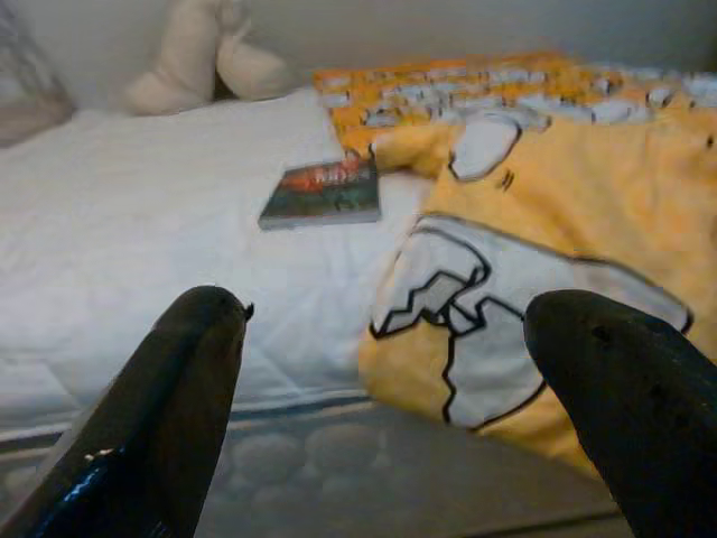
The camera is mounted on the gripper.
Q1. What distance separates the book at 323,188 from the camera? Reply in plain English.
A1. Looks like 59.7 cm.

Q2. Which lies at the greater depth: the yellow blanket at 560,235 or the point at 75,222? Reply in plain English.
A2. The point at 75,222 is more distant.

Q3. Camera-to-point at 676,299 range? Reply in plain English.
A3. 38.1 cm, roughly.

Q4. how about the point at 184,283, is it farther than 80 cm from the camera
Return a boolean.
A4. false

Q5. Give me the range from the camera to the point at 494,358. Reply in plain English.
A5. Maybe 39.6 cm.

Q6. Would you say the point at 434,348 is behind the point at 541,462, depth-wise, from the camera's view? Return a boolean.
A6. false

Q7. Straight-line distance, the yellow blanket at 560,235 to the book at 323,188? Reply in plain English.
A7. roughly 29.7 cm

